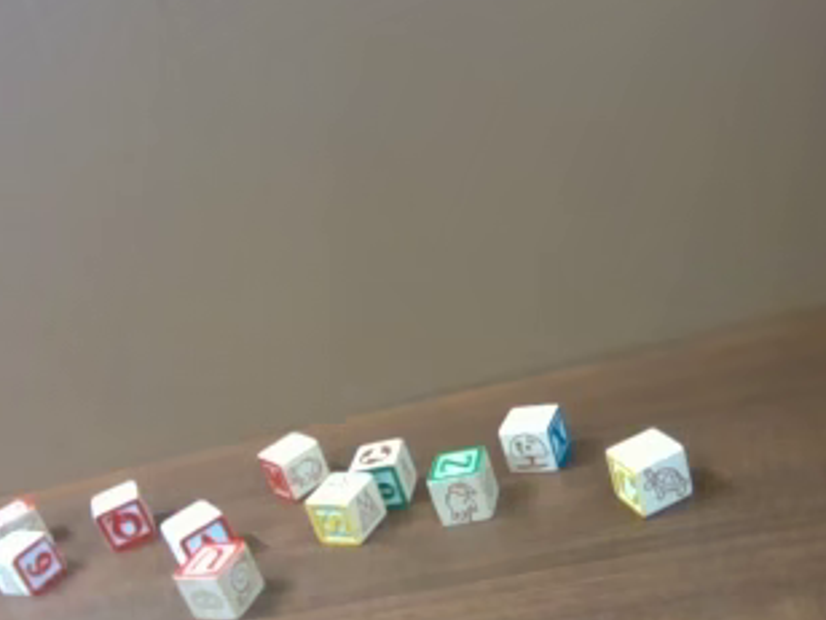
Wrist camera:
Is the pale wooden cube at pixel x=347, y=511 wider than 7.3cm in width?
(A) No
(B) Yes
(A)
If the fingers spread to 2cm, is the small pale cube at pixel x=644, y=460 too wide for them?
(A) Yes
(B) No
(A)
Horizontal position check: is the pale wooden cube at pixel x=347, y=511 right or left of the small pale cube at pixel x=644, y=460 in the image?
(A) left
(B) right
(A)
